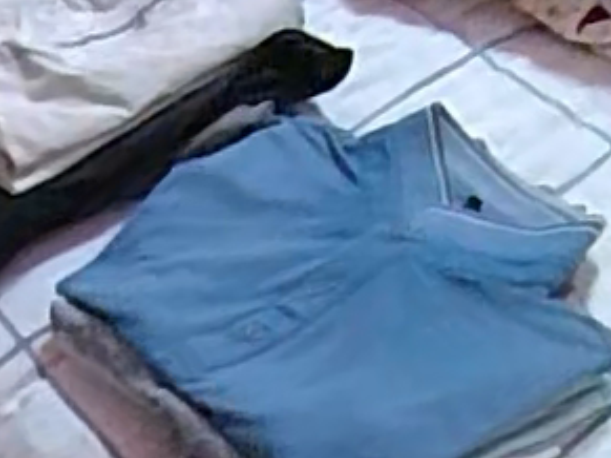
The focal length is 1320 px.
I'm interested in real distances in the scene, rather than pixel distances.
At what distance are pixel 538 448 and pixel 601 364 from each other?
0.06 meters

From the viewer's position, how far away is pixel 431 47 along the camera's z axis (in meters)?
1.07

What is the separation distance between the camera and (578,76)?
104.2 cm

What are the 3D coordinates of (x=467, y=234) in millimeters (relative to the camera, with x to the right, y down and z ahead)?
(106, 4, 861)

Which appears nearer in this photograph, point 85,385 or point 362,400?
point 362,400

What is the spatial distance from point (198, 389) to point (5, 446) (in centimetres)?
15.2

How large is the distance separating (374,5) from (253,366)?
1.486 feet

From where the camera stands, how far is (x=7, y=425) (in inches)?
33.59

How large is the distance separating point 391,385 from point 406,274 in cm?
9.0

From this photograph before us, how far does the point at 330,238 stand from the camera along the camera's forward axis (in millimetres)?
868

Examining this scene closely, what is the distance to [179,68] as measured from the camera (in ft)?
3.24

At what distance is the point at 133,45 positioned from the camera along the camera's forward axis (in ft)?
3.29

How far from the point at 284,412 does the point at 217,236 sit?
16.6 centimetres

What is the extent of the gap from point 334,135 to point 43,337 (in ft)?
0.81

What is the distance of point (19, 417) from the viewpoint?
2.802ft

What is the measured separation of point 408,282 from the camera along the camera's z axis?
832 millimetres

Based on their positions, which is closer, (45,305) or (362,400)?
(362,400)

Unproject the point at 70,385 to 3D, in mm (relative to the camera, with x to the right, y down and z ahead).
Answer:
(-149, 99, 857)

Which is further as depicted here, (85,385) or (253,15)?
(253,15)

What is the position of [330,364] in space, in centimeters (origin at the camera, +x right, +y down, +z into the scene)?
(1.5, 8.1, 79.3)

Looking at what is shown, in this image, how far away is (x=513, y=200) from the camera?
0.90 metres

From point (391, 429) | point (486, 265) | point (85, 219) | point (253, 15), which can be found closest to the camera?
point (391, 429)

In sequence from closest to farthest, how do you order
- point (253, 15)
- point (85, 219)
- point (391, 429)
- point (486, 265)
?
point (391, 429) < point (486, 265) < point (85, 219) < point (253, 15)
